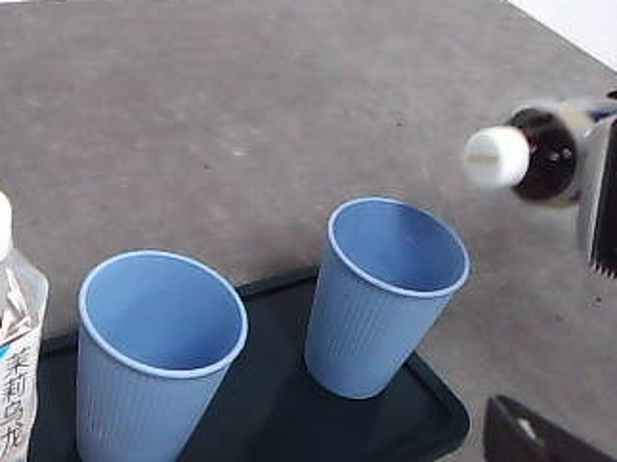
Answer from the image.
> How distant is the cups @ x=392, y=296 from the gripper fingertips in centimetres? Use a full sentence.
The distance separating the cups @ x=392, y=296 from the fingertips is 36.7 centimetres.
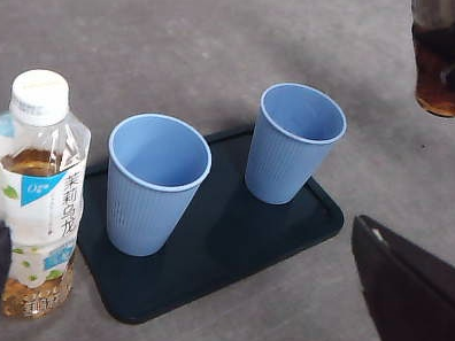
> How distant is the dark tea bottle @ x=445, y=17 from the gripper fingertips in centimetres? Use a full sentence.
The distance separating the dark tea bottle @ x=445, y=17 from the fingertips is 40.8 centimetres.
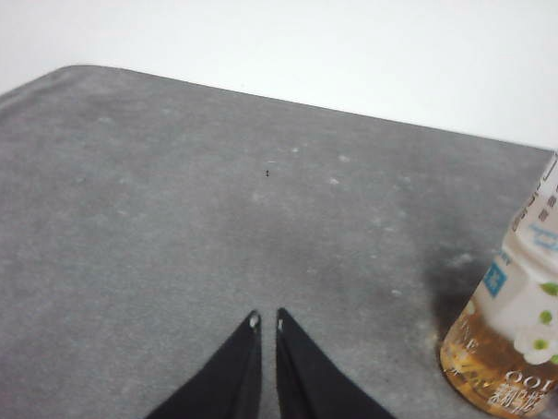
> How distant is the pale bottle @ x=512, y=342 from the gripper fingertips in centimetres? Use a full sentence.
The distance separating the pale bottle @ x=512, y=342 from the fingertips is 15.8 centimetres.
